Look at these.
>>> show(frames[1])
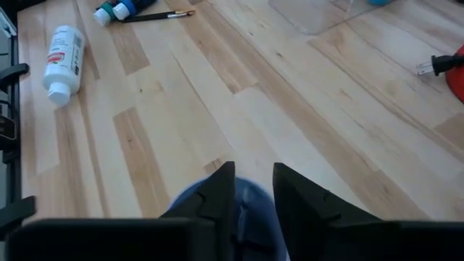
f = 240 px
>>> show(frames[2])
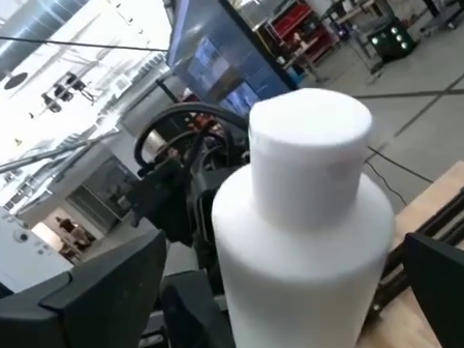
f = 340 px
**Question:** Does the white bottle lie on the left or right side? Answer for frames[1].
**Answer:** left

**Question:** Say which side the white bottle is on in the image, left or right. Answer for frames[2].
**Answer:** right

